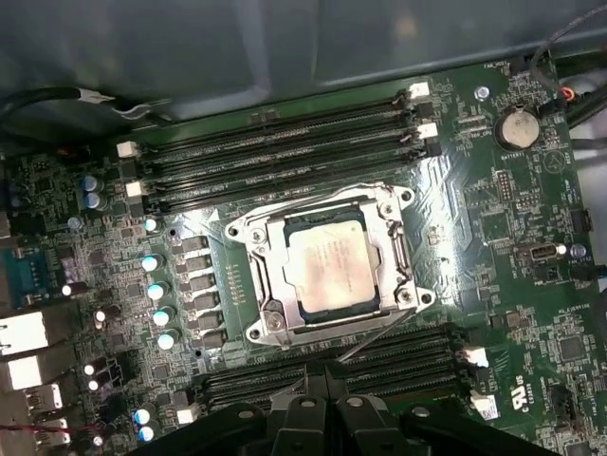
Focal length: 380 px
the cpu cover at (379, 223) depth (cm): 19.6
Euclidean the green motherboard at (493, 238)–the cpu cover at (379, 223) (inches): 2.5
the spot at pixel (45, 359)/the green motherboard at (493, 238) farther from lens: green motherboard at (493, 238)
